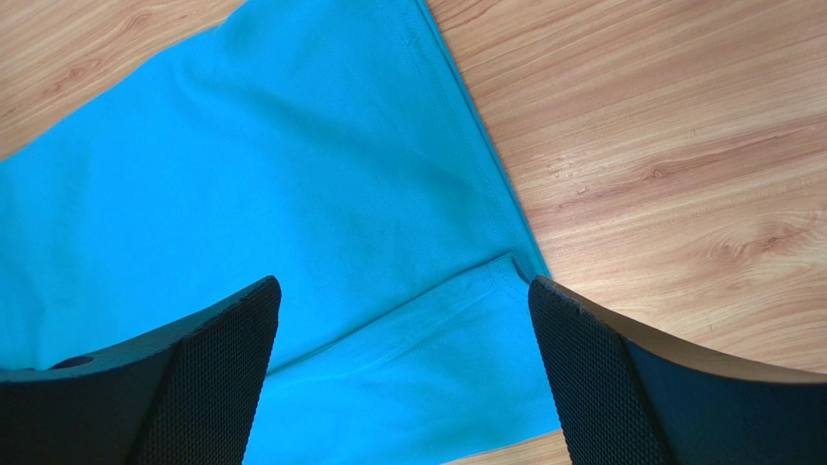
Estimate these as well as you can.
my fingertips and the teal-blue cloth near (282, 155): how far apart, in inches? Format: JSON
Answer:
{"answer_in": 6.1}
